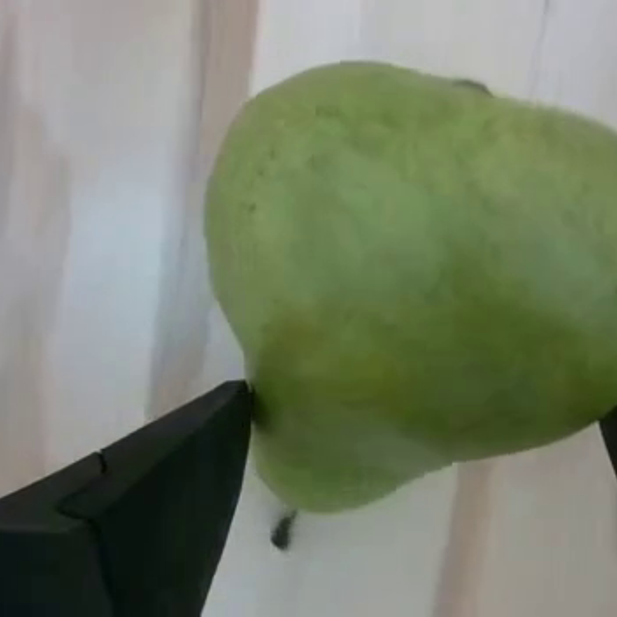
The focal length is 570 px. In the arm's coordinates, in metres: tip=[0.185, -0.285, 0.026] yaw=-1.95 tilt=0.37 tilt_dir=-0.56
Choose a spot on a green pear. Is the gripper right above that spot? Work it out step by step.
Green pear: pixel (440, 274)
Spot straight below the gripper: (426, 406)
Gap right in the image ≈ -0.003 m
Gap up in the image ≈ 0.022 m
Image right, in the arm's axes = (cos(yaw), sin(yaw)) = (cos(-1.95), sin(-1.95)) = (-0.370, -0.929)
Image up, in the arm's axes = (-sin(yaw), cos(yaw)) = (0.929, -0.370)
Move = gap right * image right + gap up * image up = -0.003 * (-0.370, -0.929) + 0.022 * (0.929, -0.370) = (0.022, -0.005) m
Target = tip + move = (0.185, -0.285) + (0.022, -0.005) = (0.207, -0.290) m
Distance to move = sqrt(0.022^2 + (-0.005)^2) = 0.023 m
Lined up (within 0.02 m)? 0.023 >= 0.02, so no
